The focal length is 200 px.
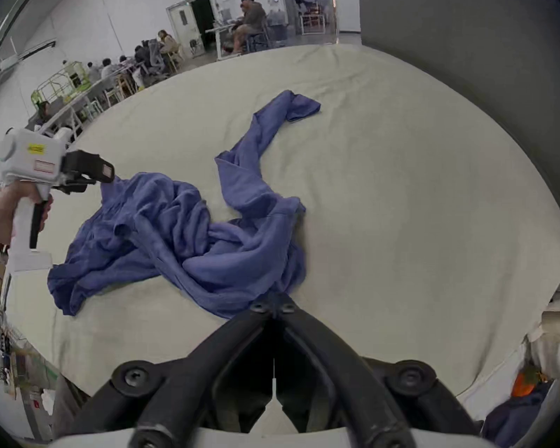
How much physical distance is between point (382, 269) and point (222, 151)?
30.1cm

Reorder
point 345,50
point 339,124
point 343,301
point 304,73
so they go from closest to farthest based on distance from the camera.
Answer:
point 343,301
point 339,124
point 304,73
point 345,50

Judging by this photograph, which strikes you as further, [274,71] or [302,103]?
[274,71]

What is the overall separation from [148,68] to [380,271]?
503.7 cm

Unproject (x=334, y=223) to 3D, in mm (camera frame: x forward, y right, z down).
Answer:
(222, 62, -1)

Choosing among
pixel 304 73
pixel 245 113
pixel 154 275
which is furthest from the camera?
pixel 304 73

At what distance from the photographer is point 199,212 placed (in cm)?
23.8

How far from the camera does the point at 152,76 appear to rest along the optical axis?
2937 millimetres

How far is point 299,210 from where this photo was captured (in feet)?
0.76

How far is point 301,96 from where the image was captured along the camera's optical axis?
35.6cm

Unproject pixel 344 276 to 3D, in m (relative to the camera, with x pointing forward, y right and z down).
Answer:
(0.189, 0.064, 0.052)

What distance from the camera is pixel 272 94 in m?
0.43

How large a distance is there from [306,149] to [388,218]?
16.2 centimetres

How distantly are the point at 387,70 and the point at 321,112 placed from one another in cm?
44.1

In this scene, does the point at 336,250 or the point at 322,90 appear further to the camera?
the point at 322,90

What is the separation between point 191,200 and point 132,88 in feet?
17.52

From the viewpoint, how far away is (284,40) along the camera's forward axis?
3716 millimetres

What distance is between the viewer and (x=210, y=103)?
0.46 m

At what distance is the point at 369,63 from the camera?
54.3cm

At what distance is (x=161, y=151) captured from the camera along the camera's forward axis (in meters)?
0.36

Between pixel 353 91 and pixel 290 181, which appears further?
pixel 353 91

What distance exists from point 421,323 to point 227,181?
28.3cm

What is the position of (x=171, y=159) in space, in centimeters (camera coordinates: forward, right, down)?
(33.7, -21.1, -12.4)
